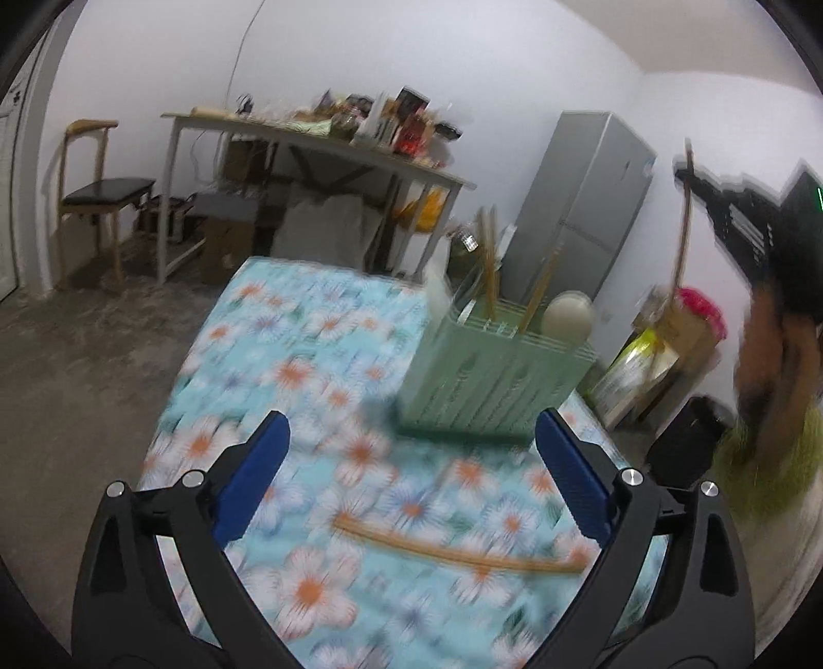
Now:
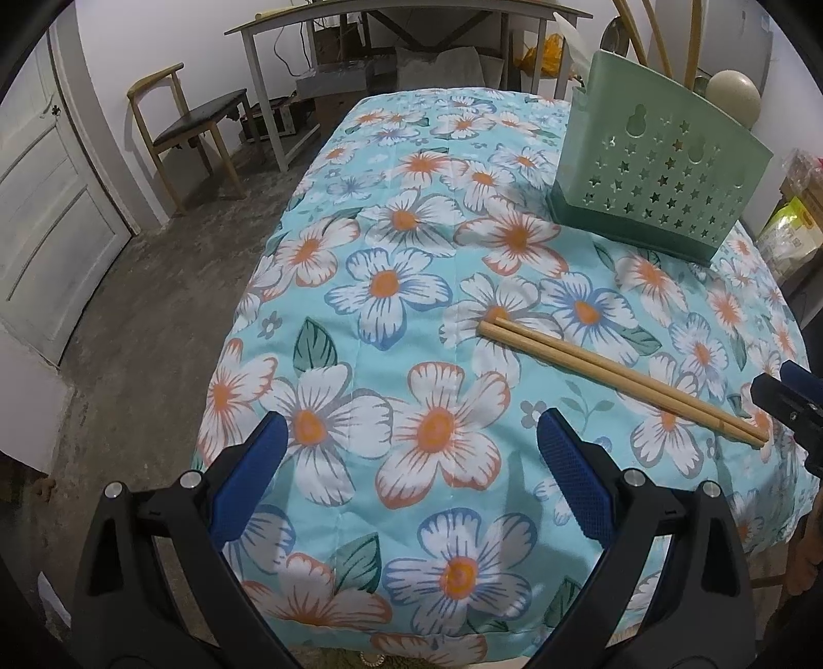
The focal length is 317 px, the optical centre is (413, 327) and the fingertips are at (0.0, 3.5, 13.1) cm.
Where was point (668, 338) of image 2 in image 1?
[480, 519]
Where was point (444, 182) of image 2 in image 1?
[308, 399]
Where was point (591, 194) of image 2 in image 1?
[423, 416]
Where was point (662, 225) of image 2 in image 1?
[482, 432]
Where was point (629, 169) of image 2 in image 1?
[456, 399]
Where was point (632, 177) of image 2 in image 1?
[457, 404]
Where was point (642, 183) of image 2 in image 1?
[466, 406]
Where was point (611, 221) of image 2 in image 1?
[439, 432]
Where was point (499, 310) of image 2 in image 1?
[345, 513]
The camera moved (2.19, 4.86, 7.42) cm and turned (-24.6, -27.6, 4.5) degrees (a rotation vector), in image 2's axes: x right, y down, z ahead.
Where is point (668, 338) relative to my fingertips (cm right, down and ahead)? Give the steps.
Same point in image 1: (480, 519)
Lens distortion: too large to triangulate
Depth ≈ 15.4 cm
Right of the camera ≈ 16.3 cm
Down from the camera ≈ 0.7 cm
Offset = (right, down, depth) - fingertips = (16.3, 0.7, 15.4) - (0.0, 3.5, 13.1) = (16.3, -2.8, 2.3) cm
Is that point where the fingertips would close? no
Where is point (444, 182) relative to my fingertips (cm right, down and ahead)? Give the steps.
Same point in image 1: (308, 399)
Lens distortion: too large to triangulate
Depth ≈ 21.3 cm
Right of the camera ≈ 2.3 cm
Down from the camera ≈ -10.6 cm
Offset = (right, down, depth) - fingertips = (2.3, -10.6, 21.3) - (0.0, 3.5, 13.1) = (2.3, -14.1, 8.2) cm
Is that point where the fingertips would close? no
